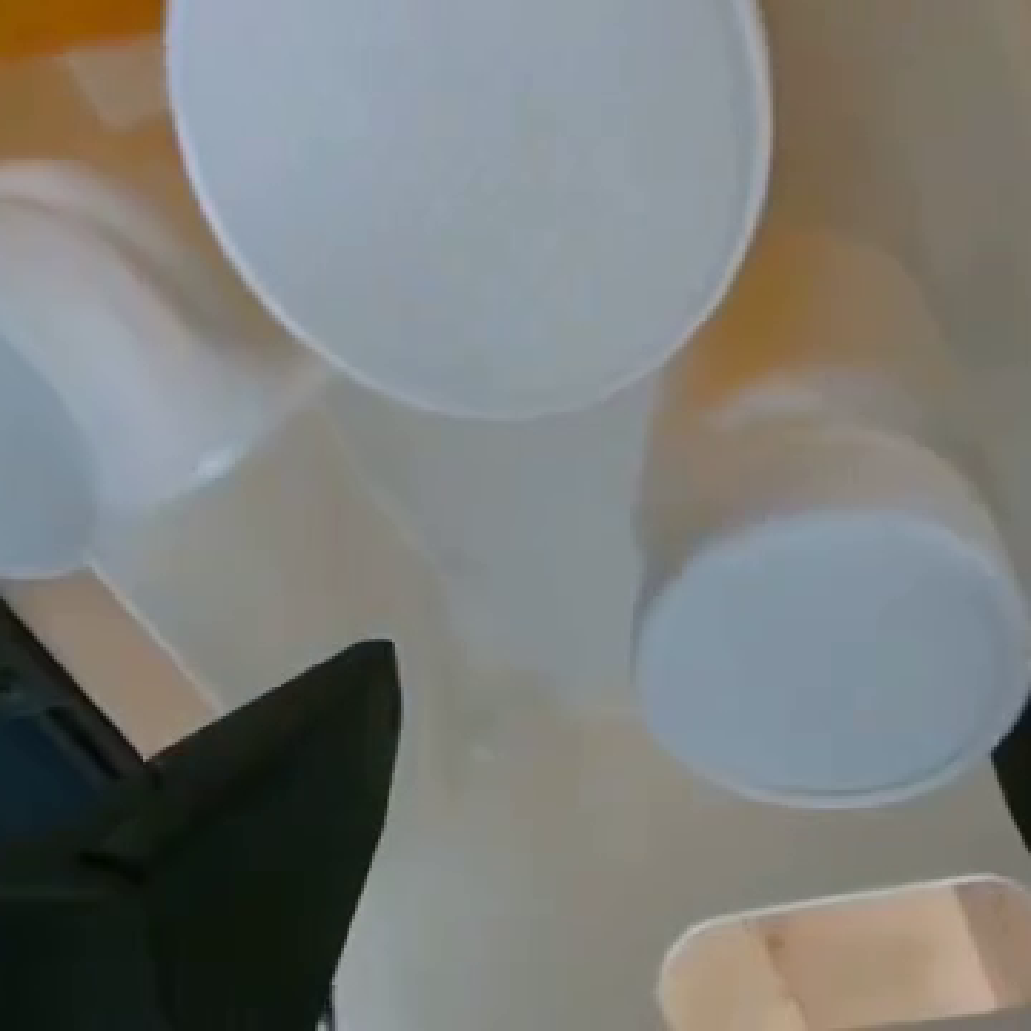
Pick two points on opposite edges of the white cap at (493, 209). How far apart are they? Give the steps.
True size ≈ 4.4 cm
Opposite edges: (204, 209), (760, 209)
Apparent size = 760 - 204 = 556 px
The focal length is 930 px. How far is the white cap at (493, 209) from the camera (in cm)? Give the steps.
Distance = focal length × true size / apparent size = 930 × 4.4 / 556 = 7.4 cm
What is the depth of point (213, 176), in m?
0.073
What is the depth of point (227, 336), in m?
0.099
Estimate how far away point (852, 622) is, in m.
0.081
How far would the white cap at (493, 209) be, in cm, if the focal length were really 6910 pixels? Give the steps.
Distance = focal length × true size / apparent size = 6910 × 4.4 / 556 = 54.7 cm
